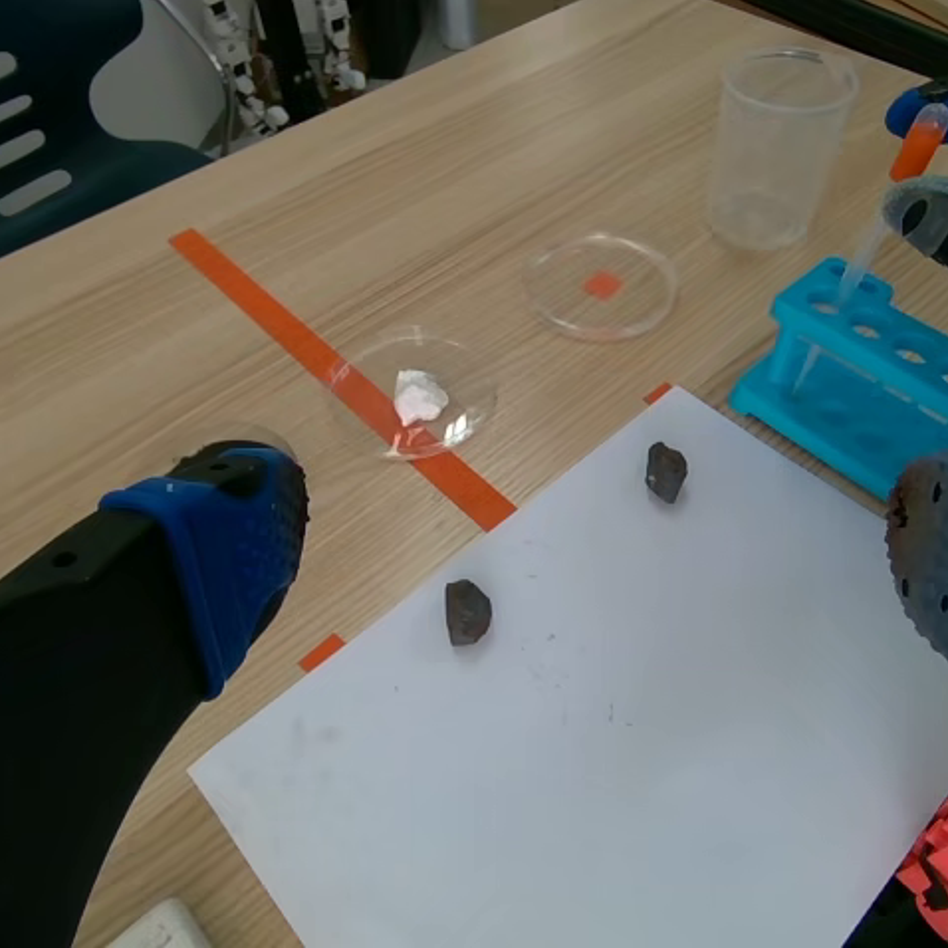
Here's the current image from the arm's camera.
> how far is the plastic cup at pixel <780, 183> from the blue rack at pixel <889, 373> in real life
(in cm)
About 17.8 cm.
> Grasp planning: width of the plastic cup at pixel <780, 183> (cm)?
About 6.6 cm.
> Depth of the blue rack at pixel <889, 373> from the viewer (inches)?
About 13.0 in.
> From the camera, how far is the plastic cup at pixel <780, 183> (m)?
About 0.454 m.
